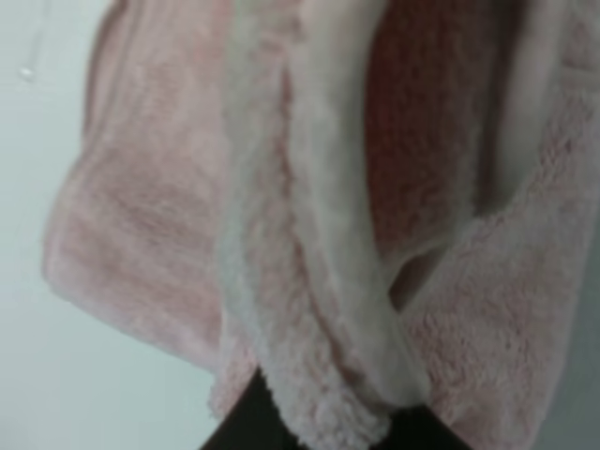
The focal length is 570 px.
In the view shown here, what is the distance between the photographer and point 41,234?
10.95 inches

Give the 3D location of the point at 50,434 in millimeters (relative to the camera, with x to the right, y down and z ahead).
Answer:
(-129, 106, 296)

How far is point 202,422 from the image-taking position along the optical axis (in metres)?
0.268

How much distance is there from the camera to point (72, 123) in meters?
0.269

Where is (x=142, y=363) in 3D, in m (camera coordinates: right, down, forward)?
(-0.075, 0.064, 0.273)

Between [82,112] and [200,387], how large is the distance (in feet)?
0.454

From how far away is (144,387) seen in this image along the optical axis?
275mm

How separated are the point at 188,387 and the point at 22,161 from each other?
13.6 centimetres

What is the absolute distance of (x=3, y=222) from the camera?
11.38 inches

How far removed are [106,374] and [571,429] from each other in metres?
0.208

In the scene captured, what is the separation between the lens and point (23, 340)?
0.294 metres

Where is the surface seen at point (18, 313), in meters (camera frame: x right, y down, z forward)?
(-0.144, 0.043, 0.293)

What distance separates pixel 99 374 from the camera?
0.282m

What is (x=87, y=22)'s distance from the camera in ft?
0.849

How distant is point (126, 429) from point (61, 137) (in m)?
0.145

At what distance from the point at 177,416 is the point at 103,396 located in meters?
0.041

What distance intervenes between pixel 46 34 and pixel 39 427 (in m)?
0.196

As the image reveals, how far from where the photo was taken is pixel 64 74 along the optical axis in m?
0.267
